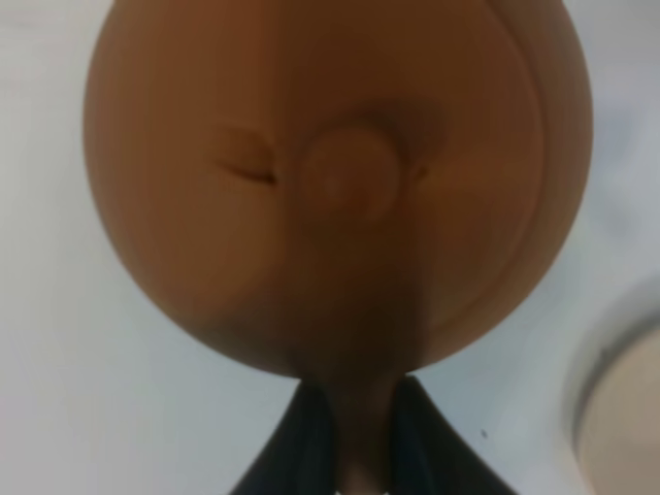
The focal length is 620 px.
A straight line from the surface at <92, 437> to the surface at <601, 67> would be 26.1cm long.
Between the surface at <45, 245> and the surface at <500, 332>, the one that lies farther from the camera is the surface at <500, 332>.
Along the depth axis, the surface at <92, 437> lies beyond the surface at <314, 475> by 17.3cm.
The surface at <45, 245> lies at a distance from the surface at <314, 475> of about 18.2cm.
